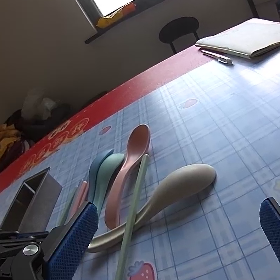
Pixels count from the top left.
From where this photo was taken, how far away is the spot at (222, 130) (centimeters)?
23.5 cm
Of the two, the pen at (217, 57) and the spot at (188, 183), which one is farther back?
The pen at (217, 57)
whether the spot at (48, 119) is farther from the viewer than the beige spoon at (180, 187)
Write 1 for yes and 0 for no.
1
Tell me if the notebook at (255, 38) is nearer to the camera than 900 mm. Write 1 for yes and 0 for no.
1
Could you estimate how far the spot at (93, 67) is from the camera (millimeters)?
1300 mm
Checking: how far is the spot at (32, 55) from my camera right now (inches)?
48.3 in
